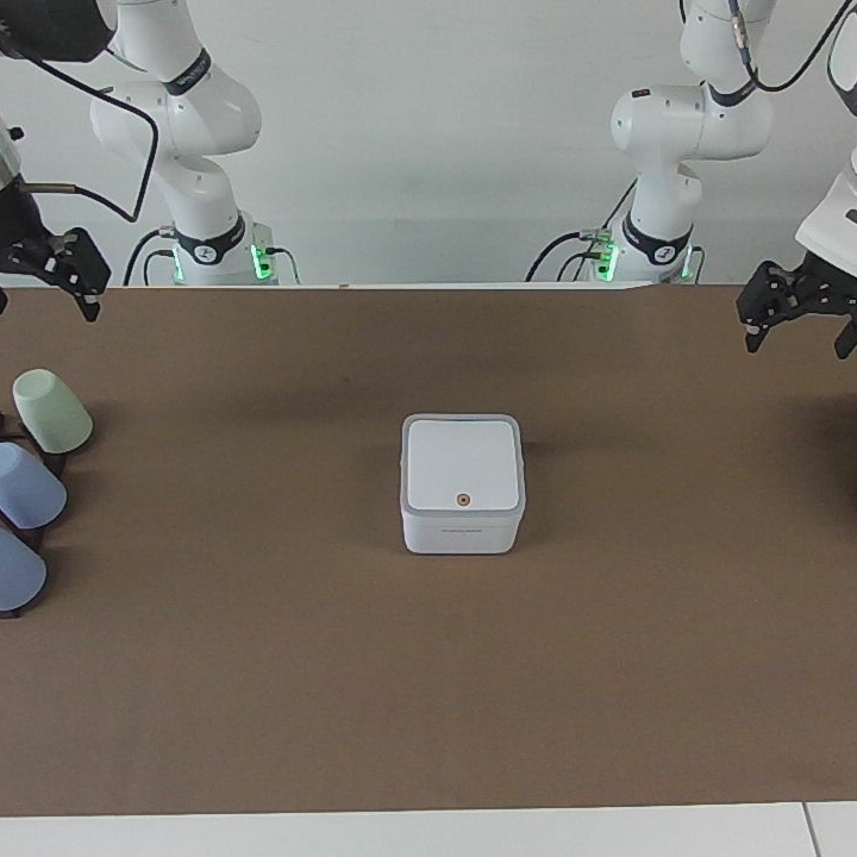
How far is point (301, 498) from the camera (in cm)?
99.5
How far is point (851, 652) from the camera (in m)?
0.887
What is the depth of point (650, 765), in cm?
80.8
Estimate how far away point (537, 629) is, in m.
0.898
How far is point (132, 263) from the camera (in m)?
1.425
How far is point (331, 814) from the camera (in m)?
0.774
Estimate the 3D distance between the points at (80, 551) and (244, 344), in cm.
39.7
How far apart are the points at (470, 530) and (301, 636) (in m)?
0.241
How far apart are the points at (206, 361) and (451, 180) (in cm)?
94.3
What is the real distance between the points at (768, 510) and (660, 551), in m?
0.169
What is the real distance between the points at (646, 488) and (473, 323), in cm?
39.3
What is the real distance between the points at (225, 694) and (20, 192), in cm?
56.5
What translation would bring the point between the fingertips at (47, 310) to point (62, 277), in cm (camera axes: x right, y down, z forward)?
4.4, -2.0, -5.6
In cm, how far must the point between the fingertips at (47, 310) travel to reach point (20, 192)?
15.1
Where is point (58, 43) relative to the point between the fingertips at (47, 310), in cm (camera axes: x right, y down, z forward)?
10.8, -16.7, -18.2
